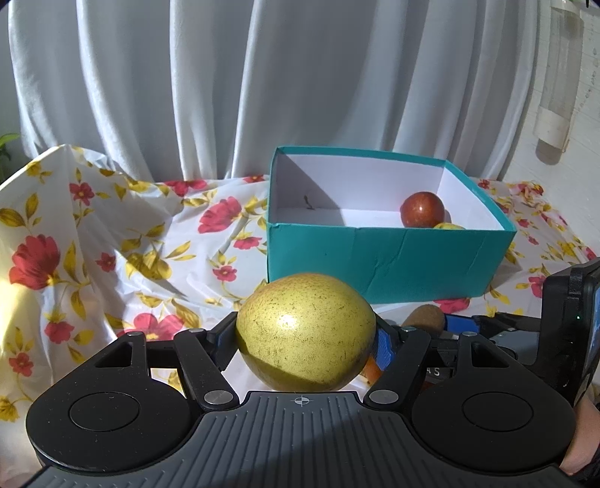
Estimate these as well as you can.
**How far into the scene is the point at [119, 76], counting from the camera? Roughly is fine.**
14 inches

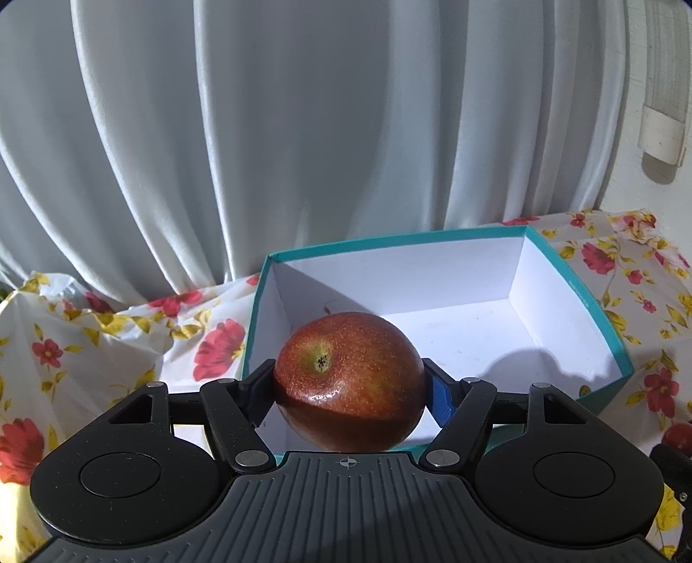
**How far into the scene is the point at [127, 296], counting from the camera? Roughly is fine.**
17 inches

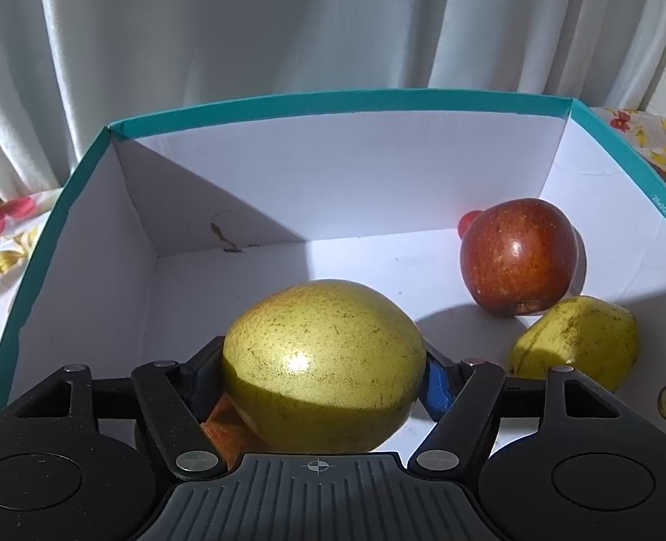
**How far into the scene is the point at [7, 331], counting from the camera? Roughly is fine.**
4 inches

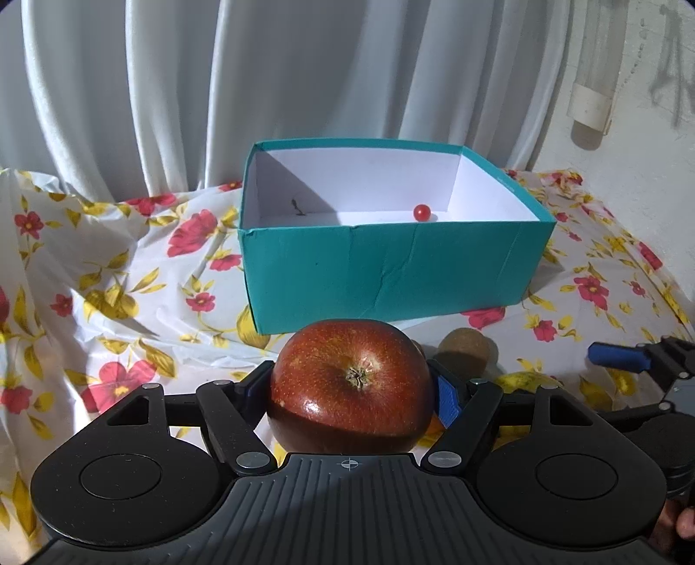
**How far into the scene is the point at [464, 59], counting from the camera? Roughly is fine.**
18 inches

